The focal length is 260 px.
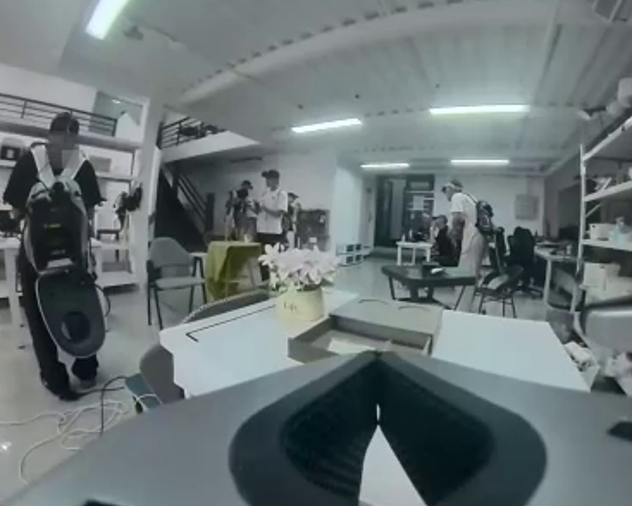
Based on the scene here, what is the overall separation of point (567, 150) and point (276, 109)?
5.290 m

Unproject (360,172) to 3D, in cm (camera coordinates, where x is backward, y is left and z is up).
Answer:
(-533.4, -92.8, 171.7)

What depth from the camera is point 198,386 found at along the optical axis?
405 millimetres

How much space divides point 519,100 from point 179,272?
5.359 m

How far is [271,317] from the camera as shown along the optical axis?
0.684 meters

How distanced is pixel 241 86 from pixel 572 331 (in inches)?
194.21

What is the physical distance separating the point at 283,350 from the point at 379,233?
4808 millimetres

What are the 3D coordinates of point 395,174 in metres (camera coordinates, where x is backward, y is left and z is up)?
(-4.881, -1.560, 1.574)

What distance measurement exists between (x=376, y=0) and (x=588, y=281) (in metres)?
3.023

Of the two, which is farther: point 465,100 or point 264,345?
point 465,100

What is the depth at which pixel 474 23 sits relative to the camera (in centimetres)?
131.2

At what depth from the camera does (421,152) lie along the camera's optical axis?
4685 millimetres

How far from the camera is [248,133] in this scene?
4765 millimetres

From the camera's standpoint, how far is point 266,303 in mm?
786

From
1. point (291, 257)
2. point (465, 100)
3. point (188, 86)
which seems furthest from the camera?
point (188, 86)

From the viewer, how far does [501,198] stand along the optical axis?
4195 mm

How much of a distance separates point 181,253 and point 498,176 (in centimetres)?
535.2

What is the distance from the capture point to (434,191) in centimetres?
453.8

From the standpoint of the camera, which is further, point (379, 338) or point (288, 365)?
point (379, 338)

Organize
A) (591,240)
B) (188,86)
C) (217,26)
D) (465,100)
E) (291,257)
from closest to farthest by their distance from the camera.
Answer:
1. (291,257)
2. (591,240)
3. (217,26)
4. (465,100)
5. (188,86)

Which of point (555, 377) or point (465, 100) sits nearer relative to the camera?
point (555, 377)

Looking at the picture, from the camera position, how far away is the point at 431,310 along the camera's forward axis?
602 millimetres

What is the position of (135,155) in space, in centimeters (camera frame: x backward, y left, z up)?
(-330.6, 261.0, 129.6)
